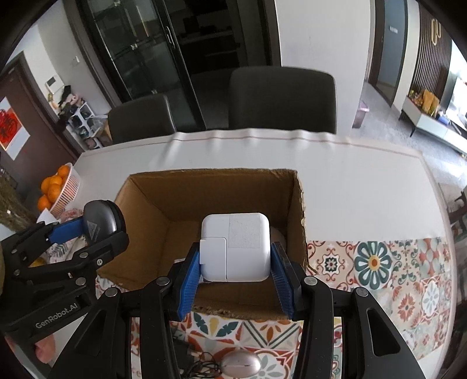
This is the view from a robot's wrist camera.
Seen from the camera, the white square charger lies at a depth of 4.2 in.
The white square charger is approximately 1.7 in in width.
